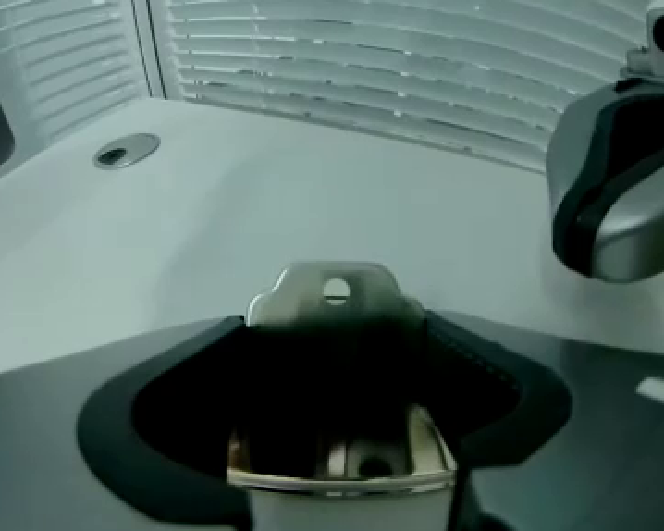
The spot at (x=465, y=137) and the spot @ (x=126, y=150): which one is nearer to the camera?
spot @ (x=126, y=150)

The spot at (x=276, y=111) is how far from the spot @ (x=126, y=150) in centimeters? Just the number.
19.7

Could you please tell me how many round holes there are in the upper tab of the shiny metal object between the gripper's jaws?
There is one round hole in the upper tab.

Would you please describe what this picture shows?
A gripper with dark jaws is around a shiny metal object with a hole in its upper tab, above a pale tabletop beside slatted blinds, with part of a grey and black device on the right.

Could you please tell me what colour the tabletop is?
The tabletop is white.

I need to know which is nearer the camera, the spot at (x=276, y=111) or the spot at (x=511, y=232).
spot at (x=511, y=232)

Say how much deeper the spot at (x=405, y=86) sits than the spot at (x=121, y=289). [centimeters] Just the number.
10.2

